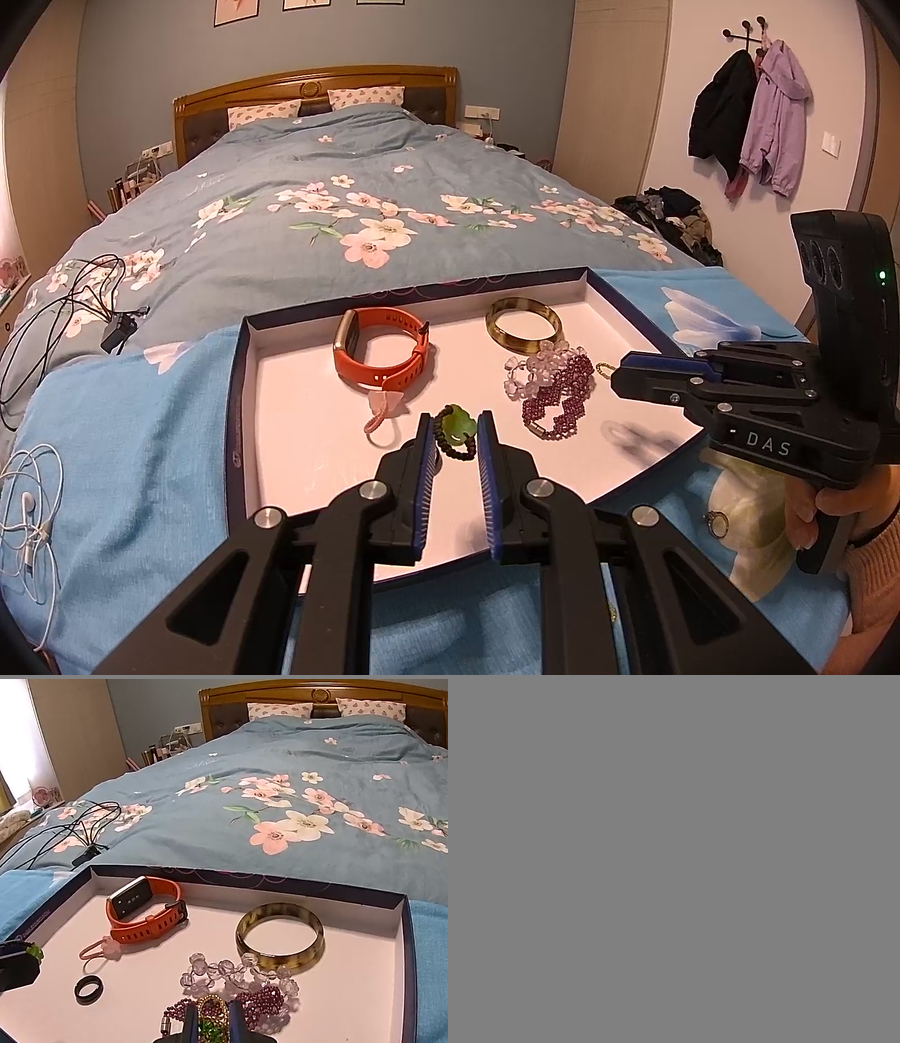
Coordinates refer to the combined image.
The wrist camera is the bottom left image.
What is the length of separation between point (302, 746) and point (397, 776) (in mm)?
444

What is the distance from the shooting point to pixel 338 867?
407mm

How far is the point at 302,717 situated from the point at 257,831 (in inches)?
64.26

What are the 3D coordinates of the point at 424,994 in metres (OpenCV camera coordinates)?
(0.124, 0.072, 0.146)

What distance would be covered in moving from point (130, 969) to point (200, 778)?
2.487ft

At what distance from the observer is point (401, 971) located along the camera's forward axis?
153 mm

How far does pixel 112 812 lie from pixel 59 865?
323 mm

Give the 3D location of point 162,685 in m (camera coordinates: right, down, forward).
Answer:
(-0.483, -1.533, 2.280)

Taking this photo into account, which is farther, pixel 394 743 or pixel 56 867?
pixel 394 743

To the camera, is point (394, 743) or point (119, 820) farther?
point (394, 743)

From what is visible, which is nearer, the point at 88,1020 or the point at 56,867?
the point at 88,1020

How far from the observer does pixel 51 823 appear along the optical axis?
0.958 m

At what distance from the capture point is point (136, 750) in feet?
9.007

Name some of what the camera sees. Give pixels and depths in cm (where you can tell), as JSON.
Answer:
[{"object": "shallow white tray", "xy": [370, 992], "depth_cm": 15.7}, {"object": "orange watch", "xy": [144, 909]}, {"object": "pink charm", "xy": [109, 948], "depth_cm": 21.8}, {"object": "green pendant", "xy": [212, 1024], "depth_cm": 14.9}, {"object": "black ring", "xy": [88, 990]}, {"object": "brown bangle", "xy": [280, 937]}]

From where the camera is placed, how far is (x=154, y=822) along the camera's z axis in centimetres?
60.0

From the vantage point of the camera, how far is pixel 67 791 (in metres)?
2.267

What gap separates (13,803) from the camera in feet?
6.829

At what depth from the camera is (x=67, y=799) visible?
7.490 ft
